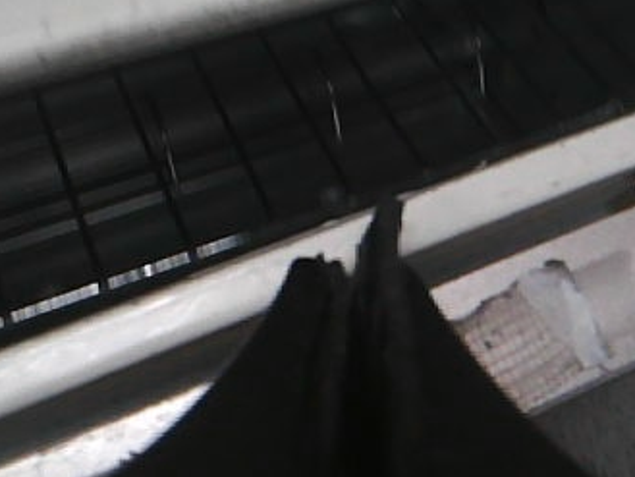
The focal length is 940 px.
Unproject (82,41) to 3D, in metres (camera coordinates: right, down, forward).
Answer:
(-0.033, -0.028, 0.134)

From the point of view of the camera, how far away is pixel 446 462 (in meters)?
0.074

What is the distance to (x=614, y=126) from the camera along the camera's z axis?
0.573 ft

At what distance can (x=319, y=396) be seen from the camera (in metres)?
0.089

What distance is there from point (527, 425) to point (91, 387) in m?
0.086

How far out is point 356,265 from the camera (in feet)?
0.421

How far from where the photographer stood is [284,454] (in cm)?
7.5

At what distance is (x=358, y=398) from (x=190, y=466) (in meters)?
0.036

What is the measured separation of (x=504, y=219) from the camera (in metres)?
0.167

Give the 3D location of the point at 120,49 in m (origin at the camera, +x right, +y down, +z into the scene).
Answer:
(-0.029, -0.027, 0.137)

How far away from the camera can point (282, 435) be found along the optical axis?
0.257ft

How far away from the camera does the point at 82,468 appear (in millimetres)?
158

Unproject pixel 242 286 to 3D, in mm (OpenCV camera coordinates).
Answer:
(-12, 7, 152)

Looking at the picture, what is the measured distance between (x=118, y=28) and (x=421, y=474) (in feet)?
0.279

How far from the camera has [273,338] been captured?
3.91 inches
